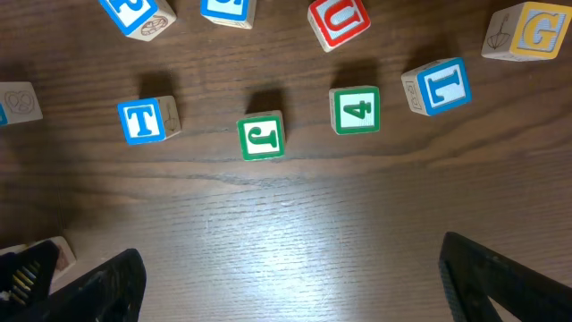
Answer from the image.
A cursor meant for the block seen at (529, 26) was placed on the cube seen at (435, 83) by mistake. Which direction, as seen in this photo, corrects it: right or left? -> right
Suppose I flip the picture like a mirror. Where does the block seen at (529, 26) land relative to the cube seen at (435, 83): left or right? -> left
